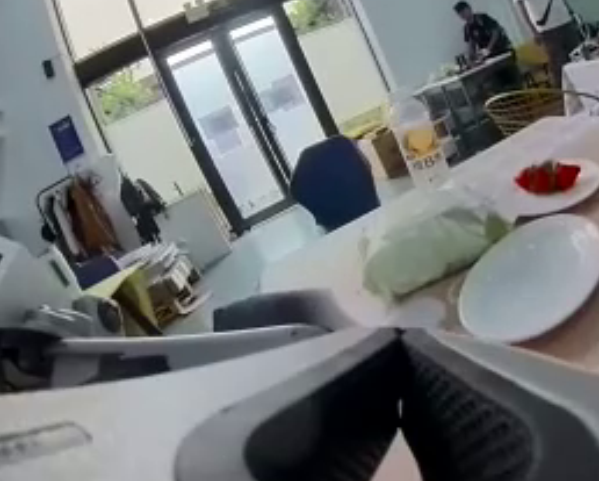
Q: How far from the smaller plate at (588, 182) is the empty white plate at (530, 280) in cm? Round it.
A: 19
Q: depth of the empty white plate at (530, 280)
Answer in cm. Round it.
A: 27
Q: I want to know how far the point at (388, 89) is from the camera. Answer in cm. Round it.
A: 396
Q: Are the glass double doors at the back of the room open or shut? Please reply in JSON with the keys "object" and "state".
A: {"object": "glass double doors", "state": "shut"}
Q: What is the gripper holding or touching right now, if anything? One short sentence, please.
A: The gripper doesn't appear to be holding or touching anything.
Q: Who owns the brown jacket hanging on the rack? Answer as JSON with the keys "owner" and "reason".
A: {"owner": null, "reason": "can't tell from the photo who the jacket belongs to"}
